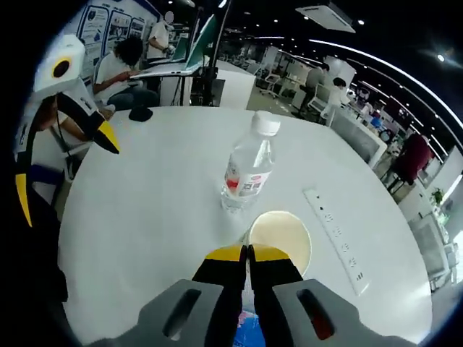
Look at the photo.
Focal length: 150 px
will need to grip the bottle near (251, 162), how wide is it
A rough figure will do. 6 centimetres
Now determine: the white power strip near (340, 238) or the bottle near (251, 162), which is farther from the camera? the white power strip
